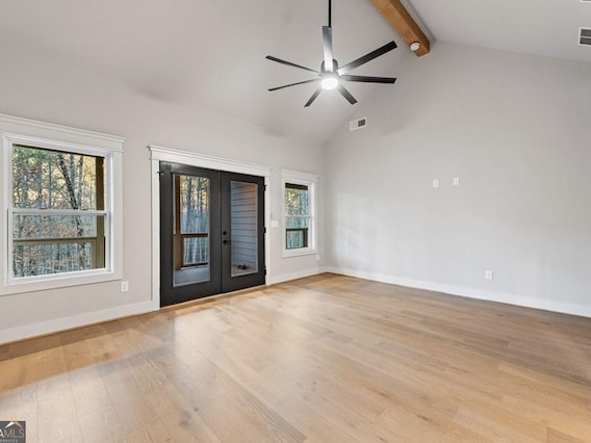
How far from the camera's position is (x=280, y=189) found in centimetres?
570

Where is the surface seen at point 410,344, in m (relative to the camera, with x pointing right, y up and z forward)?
(1.19, -1.28, 2.82)

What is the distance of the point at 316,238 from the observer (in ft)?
21.4

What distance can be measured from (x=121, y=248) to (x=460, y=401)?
159 inches

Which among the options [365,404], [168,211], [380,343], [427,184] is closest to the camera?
[365,404]

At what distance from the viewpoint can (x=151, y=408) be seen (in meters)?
1.84

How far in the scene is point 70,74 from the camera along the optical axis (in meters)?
3.23

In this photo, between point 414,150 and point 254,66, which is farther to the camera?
point 414,150

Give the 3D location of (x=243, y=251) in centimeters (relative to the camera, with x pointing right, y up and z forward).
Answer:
(-101, -58, 525)

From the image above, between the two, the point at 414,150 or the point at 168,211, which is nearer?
the point at 168,211

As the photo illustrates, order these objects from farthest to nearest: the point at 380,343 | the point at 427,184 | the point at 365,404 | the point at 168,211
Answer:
1. the point at 427,184
2. the point at 168,211
3. the point at 380,343
4. the point at 365,404

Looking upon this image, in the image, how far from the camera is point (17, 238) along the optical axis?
119 inches

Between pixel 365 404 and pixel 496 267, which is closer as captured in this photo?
pixel 365 404

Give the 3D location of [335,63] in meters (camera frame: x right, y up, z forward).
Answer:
(0.48, 1.89, 3.24)

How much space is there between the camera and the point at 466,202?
464 cm

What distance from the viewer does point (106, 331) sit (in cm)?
315

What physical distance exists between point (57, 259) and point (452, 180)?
6.01 meters

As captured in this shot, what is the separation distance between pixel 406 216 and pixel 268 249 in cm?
281

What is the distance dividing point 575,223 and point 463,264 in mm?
1521

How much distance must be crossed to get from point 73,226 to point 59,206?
28 cm

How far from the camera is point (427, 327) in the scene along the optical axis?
10.8 feet

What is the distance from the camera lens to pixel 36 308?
302cm

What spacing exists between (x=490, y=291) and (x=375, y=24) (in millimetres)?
4764
